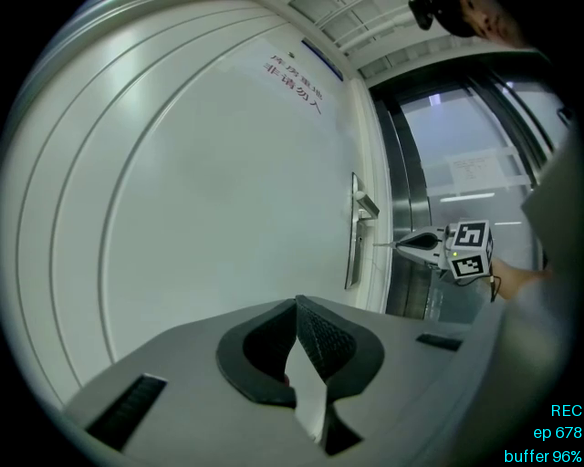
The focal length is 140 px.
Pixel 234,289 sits 15.9 cm from the camera.
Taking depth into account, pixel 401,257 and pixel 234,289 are 70.4 cm apart.
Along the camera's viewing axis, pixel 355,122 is 46.9 cm out.
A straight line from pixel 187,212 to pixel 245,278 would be 10.7 cm long.
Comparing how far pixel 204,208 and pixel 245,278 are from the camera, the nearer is pixel 204,208.
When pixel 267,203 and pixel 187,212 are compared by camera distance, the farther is pixel 267,203.
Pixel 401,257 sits 54.6 cm from the camera.
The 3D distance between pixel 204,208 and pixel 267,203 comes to 8.7 cm.
